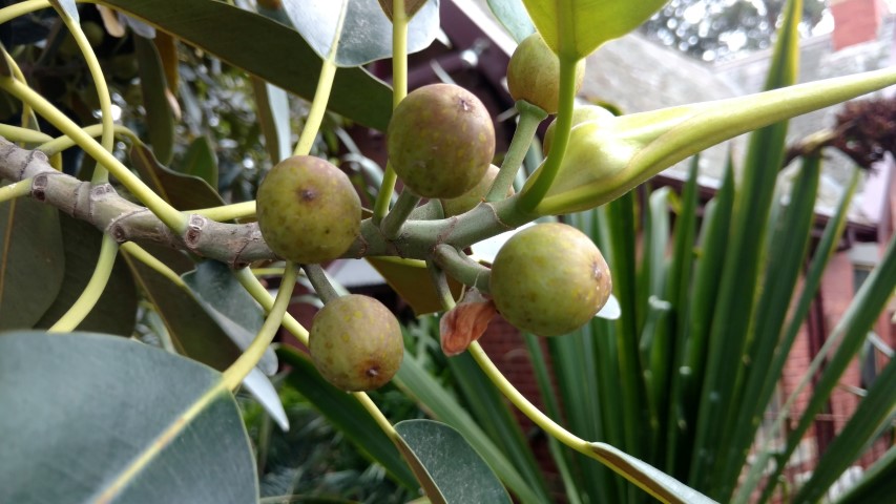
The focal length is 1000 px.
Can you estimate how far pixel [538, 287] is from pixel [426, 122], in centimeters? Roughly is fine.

3

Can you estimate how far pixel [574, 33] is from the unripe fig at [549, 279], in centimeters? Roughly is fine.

4

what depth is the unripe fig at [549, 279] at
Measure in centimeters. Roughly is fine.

17

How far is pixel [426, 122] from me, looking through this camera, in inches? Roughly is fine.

7

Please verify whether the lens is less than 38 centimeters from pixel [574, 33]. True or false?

true

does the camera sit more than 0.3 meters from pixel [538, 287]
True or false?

false

